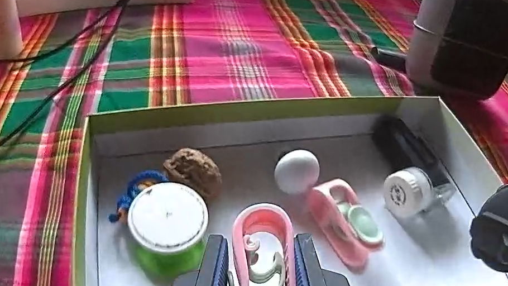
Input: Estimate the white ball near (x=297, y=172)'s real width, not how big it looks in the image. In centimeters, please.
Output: about 2.5 cm
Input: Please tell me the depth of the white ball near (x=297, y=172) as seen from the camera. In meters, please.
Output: about 0.183 m
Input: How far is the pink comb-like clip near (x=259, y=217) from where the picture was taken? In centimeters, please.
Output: about 12.1 cm
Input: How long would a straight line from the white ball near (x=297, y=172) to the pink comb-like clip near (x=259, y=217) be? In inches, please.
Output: about 2.6 in
